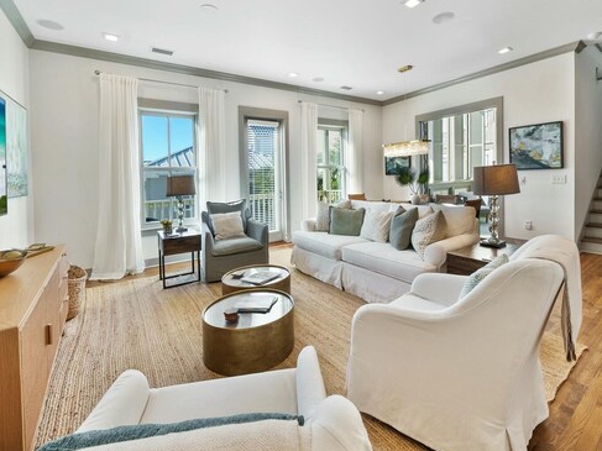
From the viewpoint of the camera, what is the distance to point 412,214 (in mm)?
3300

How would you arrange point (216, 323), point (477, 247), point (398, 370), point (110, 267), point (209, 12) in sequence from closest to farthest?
1. point (398, 370)
2. point (216, 323)
3. point (477, 247)
4. point (209, 12)
5. point (110, 267)

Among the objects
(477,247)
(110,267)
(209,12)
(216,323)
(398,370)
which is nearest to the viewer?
(398,370)

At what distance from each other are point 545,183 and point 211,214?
187 inches

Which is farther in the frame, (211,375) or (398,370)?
(211,375)

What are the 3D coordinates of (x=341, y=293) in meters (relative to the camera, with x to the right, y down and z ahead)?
(0.45, 0.72, 3.59)

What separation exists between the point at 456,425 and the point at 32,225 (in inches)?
190

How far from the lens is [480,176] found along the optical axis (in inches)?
113

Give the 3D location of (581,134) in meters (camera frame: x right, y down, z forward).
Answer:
(4.01, -1.31, 4.50)

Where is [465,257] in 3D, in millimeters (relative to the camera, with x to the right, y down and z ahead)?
(1344, 263, 2653)

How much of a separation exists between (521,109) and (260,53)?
389cm

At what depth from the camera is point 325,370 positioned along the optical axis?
7.15 ft

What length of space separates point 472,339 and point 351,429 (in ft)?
3.27

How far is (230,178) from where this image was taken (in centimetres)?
550

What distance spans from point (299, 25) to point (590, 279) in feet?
14.3

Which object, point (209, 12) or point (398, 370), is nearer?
point (398, 370)

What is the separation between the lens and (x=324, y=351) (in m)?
2.42

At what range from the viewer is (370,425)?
165cm

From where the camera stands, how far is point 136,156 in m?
4.72

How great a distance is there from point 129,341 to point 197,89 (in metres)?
3.78

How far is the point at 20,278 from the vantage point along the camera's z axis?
83.4 inches

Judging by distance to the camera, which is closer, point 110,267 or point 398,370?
point 398,370

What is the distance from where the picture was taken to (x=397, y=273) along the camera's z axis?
9.77ft
